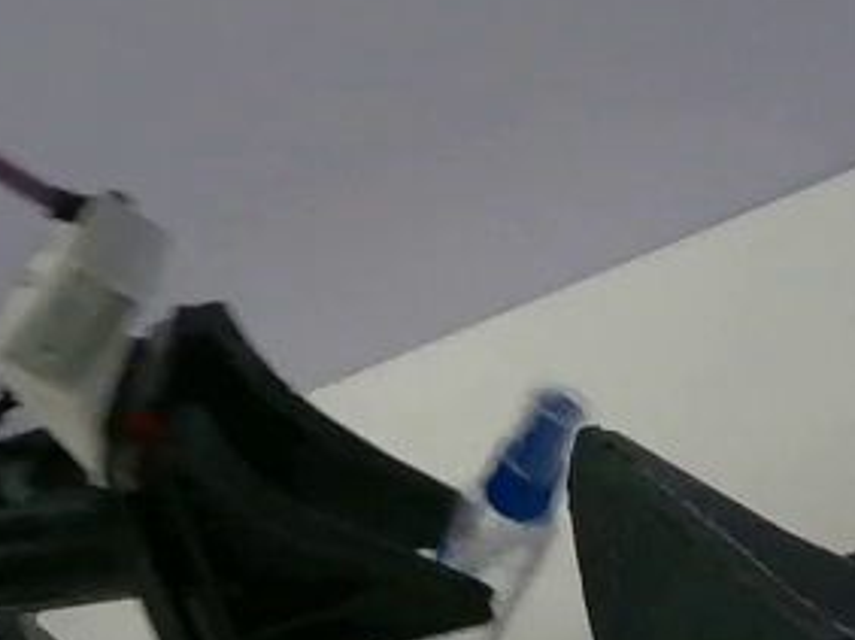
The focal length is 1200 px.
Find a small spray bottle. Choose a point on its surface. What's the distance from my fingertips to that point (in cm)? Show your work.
Where the fingertips would meet: at (222, 460), depth ≈ 14.9 cm
Small spray bottle: at (501, 535), depth ≈ 35.7 cm
Ahead = object depth − fingertip depth = 35.7 − 14.9 = 20.8 cm
Right of the fingertips ≈ 7.5 cm
Down from the fingertips ≈ 4.9 cm
Distance = √(ahead² + right² + down²) = √(20.8² + 7.5² + 4.9²) = 22.6 cm
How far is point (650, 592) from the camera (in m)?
0.117
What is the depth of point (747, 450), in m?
0.646
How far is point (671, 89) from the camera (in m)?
0.755
